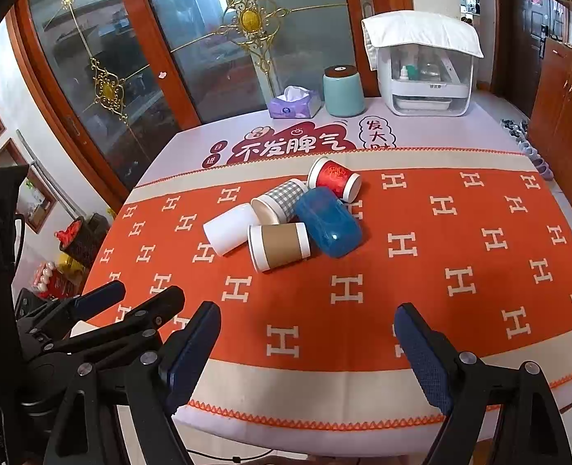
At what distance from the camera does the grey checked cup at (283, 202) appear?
40.9 cm
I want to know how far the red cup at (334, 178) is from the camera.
41.6 cm
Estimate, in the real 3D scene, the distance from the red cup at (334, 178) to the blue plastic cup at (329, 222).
9.6 cm
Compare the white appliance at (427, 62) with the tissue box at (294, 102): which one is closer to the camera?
the white appliance
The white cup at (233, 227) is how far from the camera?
42.0 cm
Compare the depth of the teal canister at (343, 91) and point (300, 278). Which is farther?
the teal canister at (343, 91)
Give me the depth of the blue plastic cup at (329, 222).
36.3 cm
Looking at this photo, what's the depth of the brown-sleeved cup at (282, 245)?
36.5 cm
